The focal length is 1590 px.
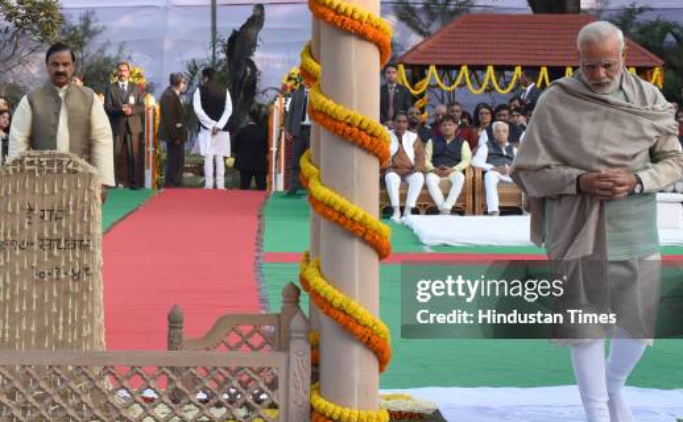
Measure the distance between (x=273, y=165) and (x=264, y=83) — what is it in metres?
7.42

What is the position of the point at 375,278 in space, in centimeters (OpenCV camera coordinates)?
(13, 26, 610)

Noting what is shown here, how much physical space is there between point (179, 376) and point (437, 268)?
3.93 feet

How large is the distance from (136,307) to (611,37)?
5.57 metres

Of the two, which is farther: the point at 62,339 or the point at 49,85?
the point at 49,85

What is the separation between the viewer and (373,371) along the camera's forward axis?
6109 millimetres

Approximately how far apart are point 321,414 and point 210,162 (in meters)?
17.4

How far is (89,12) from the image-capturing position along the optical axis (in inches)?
1210

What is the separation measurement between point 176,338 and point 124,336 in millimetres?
2772

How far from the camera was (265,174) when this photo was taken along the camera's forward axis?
2431cm

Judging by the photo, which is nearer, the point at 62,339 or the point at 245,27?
the point at 62,339

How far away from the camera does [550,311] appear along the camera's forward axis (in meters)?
6.80

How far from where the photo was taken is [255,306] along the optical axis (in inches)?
449

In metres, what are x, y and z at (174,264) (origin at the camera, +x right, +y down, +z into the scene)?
(-1.48, 0.47, 14.06)

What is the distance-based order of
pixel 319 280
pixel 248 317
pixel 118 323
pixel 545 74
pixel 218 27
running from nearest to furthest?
pixel 319 280 < pixel 248 317 < pixel 118 323 < pixel 545 74 < pixel 218 27

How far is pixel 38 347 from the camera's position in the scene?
7.05 metres

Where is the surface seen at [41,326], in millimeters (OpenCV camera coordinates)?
(-1337, 514, 7054)

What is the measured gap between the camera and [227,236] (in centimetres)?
1652

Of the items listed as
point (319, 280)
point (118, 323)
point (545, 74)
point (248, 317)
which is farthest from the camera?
point (545, 74)

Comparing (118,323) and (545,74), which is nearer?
(118,323)

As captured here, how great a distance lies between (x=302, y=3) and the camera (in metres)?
30.9

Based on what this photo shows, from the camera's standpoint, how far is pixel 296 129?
2147 centimetres

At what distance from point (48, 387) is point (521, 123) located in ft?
47.0
